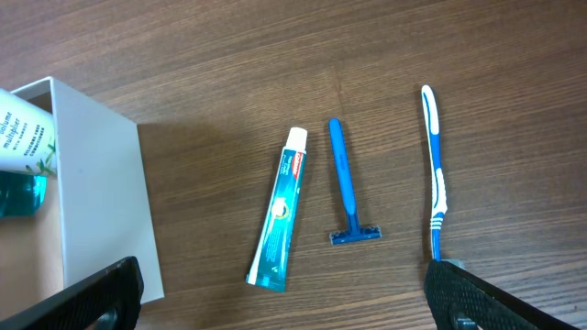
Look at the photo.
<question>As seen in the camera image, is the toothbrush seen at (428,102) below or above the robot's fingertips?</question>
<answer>Above.</answer>
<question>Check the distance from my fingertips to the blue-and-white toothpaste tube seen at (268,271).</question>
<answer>17.2 cm.</answer>
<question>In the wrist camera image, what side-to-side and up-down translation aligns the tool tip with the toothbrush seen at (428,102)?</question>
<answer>Right 12.3 cm; up 1.1 cm.</answer>
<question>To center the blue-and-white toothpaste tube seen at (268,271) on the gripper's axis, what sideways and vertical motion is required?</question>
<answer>Left 2.0 cm; down 11.9 cm.</answer>
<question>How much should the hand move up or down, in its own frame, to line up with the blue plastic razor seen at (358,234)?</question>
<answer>Down 8.4 cm.</answer>
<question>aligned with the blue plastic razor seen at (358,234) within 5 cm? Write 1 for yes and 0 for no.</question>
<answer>0</answer>
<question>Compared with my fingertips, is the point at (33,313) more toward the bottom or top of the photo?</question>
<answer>Bottom.</answer>
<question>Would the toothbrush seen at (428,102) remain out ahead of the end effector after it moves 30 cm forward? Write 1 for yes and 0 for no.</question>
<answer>0</answer>
